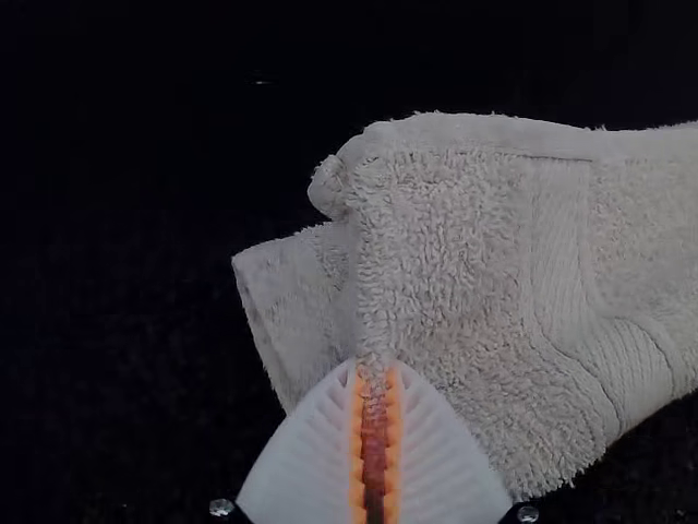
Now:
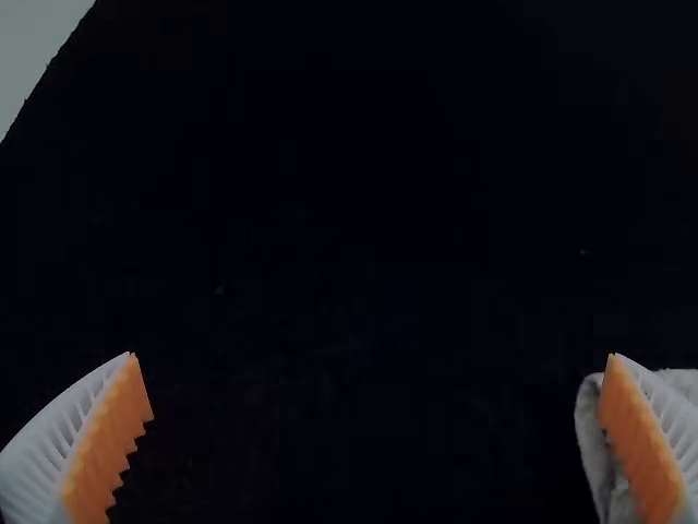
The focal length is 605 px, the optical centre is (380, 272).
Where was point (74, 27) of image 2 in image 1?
out of view
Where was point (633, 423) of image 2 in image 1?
on the gripper
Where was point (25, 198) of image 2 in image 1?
out of view
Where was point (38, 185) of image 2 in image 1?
out of view
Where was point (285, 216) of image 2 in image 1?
out of view
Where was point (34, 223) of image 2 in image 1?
out of view
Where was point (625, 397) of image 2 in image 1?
on the gripper
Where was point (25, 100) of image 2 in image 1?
out of view
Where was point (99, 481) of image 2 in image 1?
on the gripper
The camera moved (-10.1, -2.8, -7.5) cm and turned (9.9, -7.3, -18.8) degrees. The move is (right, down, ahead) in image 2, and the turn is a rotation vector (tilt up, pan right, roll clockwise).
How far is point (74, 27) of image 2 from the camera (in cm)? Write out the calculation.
In image 1: out of view, so can't triangulate
Depth ≈ 33.9 cm
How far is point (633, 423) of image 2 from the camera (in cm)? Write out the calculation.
In image 1: it moves with the camera, so can't triangulate
Depth ≈ 10.0 cm
